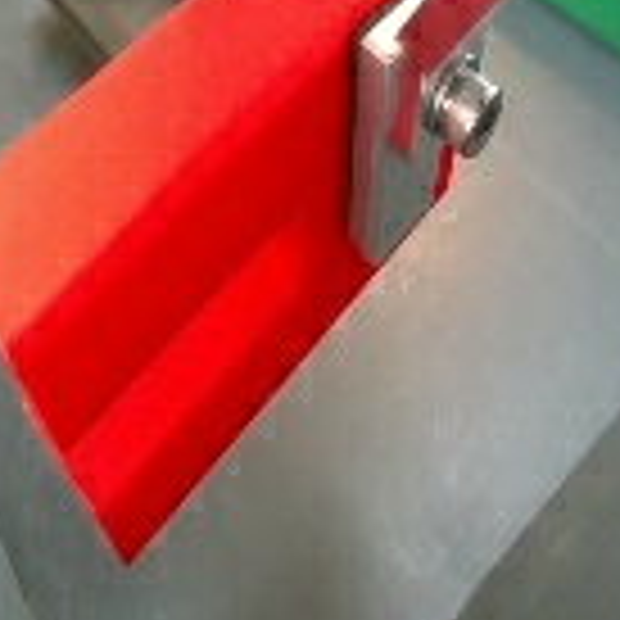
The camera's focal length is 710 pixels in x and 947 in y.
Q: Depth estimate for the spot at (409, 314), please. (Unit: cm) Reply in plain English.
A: The distance between the lens and the spot at (409, 314) is 29.4 cm.
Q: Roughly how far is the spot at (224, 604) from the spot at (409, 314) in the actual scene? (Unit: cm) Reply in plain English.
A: The estimated distance from the spot at (409, 314) to the spot at (224, 604) is 11.5 cm.
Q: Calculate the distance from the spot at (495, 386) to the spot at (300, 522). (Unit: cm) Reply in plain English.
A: Straight-line distance, the spot at (495, 386) to the spot at (300, 522): 8.6 cm.
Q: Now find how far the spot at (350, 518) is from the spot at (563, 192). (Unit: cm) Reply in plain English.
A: The direct distance between the spot at (563, 192) and the spot at (350, 518) works out to 15.4 cm.
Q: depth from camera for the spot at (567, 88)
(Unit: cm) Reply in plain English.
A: The spot at (567, 88) has a depth from the camera of 35.2 cm.
